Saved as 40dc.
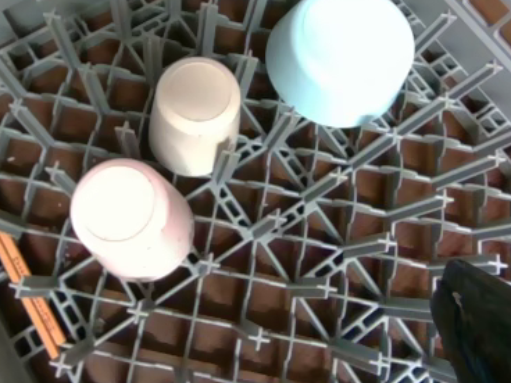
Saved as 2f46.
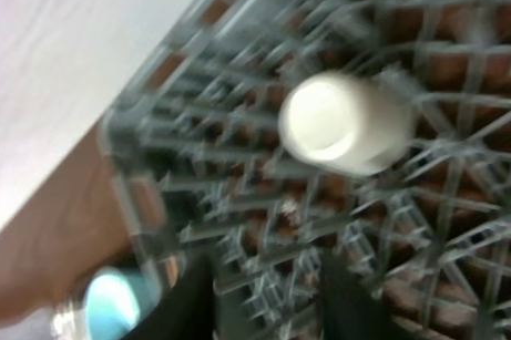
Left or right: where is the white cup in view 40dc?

Left

